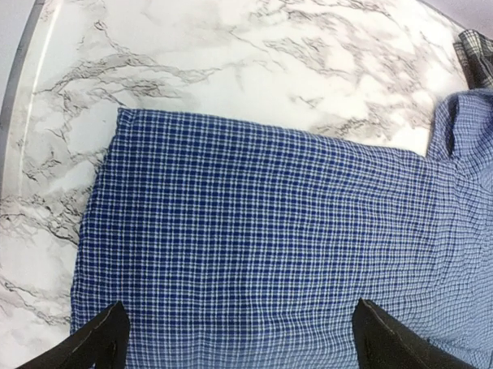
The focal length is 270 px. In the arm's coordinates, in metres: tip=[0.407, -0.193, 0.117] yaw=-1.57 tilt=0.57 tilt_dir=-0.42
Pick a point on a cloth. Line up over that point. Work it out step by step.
Cloth: pixel (239, 237)
Where the gripper would land: (205, 264)
Gap right in the image ≈ 0.026 m
Gap up in the image ≈ 0.020 m
Image right, in the arm's axes = (cos(yaw), sin(yaw)) = (cos(-1.57), sin(-1.57)) = (0.001, -1.000)
Image up, in the arm's axes = (-sin(yaw), cos(yaw)) = (1.000, 0.001)
Move = gap right * image right + gap up * image up = 0.026 * (0.001, -1.000) + 0.020 * (1.000, 0.001) = (0.020, -0.026) m
New position = tip + move = (0.407, -0.193) + (0.020, -0.026) = (0.427, -0.219) m
Distance to move = sqrt(0.020^2 + (-0.026)^2) = 0.033 m
Lined up before moving (within 0.02 m)? 0.033 >= 0.02, so no
